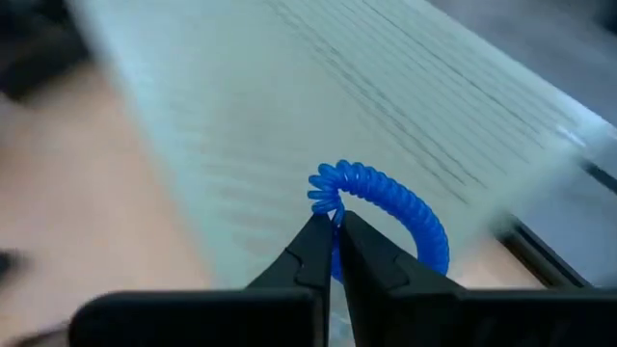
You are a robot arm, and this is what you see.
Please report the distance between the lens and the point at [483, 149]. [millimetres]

173 mm or so.

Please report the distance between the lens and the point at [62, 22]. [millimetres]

430 mm or so.

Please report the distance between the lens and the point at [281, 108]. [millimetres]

187 mm or so.

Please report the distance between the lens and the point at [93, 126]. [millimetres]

370 mm or so.

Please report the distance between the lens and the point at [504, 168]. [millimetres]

167 mm or so.

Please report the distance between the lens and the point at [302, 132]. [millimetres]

177 mm or so.

